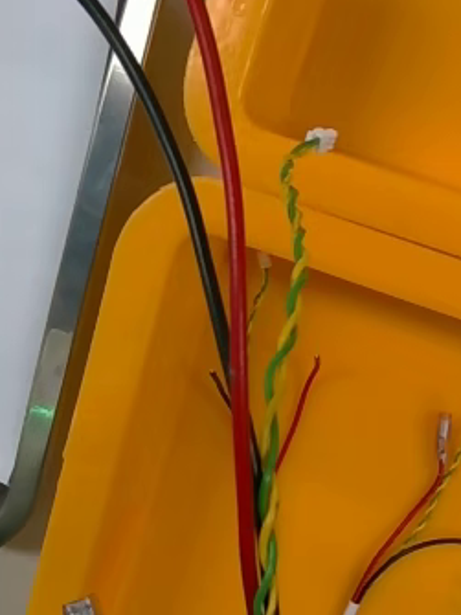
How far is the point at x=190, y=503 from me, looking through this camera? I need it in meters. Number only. 0.286
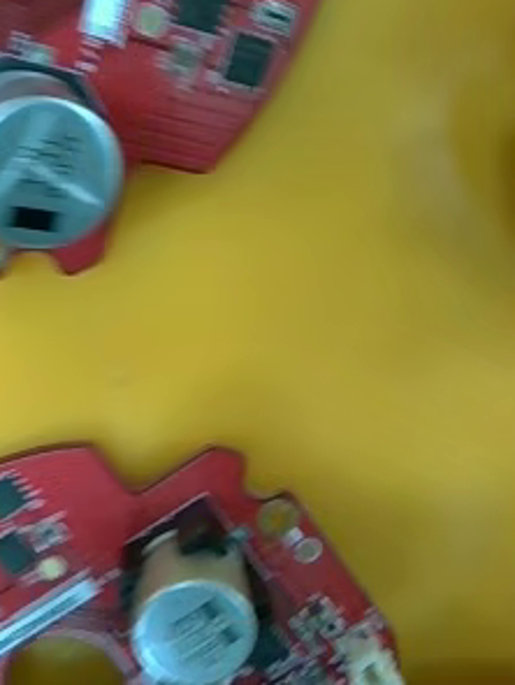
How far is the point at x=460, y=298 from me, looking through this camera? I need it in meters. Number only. 0.132
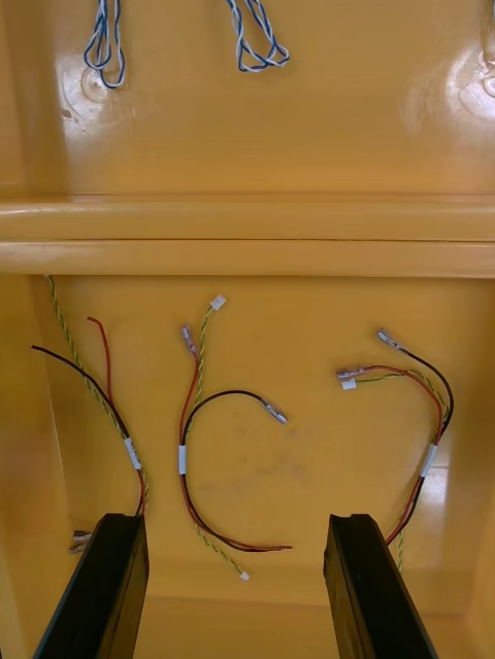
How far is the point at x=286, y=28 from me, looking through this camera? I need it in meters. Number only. 0.199
